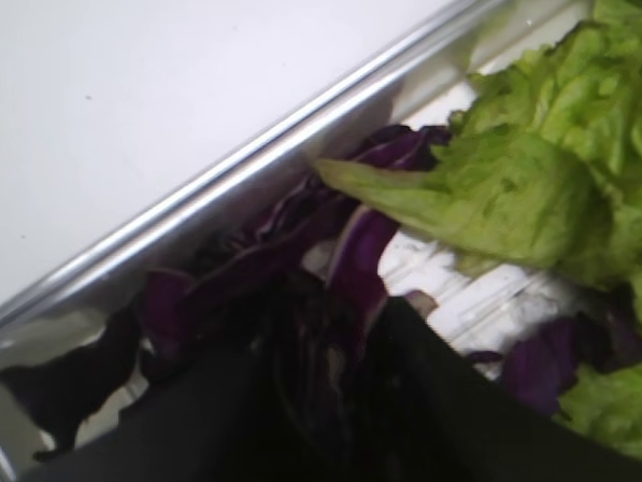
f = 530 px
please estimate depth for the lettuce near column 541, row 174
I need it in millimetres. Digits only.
121

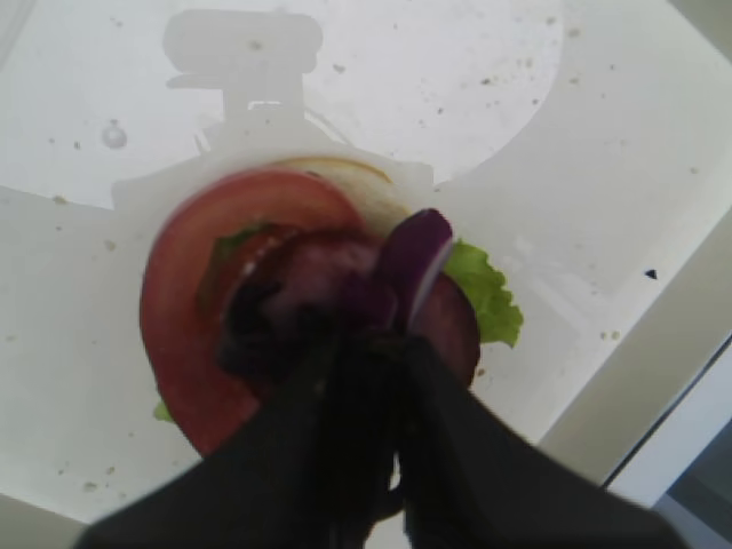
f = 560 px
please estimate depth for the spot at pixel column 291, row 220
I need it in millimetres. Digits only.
136

